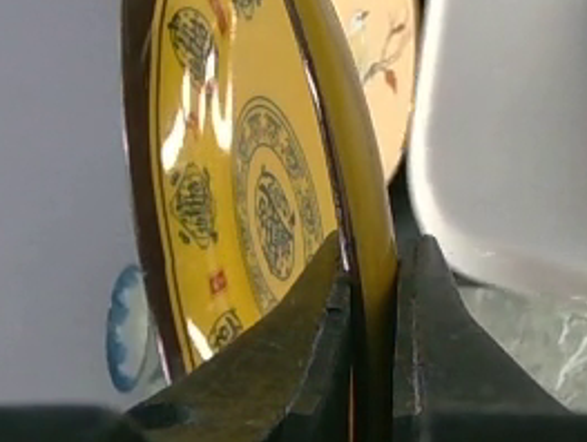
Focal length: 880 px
<question>What depth does the camera see pixel [494, 231] at? I need it in meters. Number only.</question>
<answer>0.260</answer>
<question>Is it more than 0.1 m from the camera to pixel [521, 14]?</question>
<answer>Yes</answer>
<question>Pixel [150, 257] — depth? I need it in meters. Number only.</question>
<answer>0.249</answer>
<question>How much is the distance from pixel [521, 14] to pixel [472, 159]? I need it in meters. Number only.</question>
<answer>0.053</answer>
<question>Pixel [472, 159] — depth? I need it in meters. Number only.</question>
<answer>0.279</answer>
<question>Depth to pixel [527, 121], please. I need it in meters. Number only.</question>
<answer>0.286</answer>
